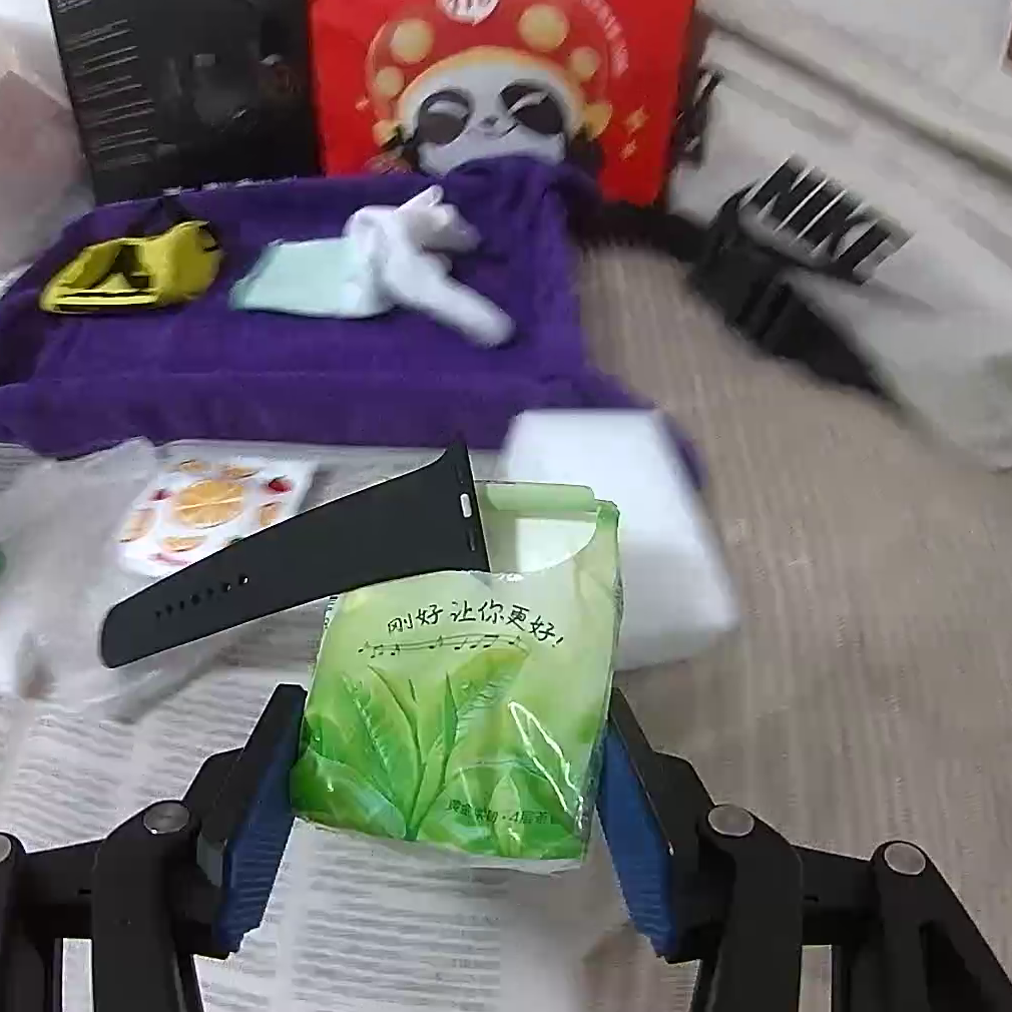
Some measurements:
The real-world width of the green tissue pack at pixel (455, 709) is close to 2 in.
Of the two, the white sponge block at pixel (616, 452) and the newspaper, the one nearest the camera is the newspaper.
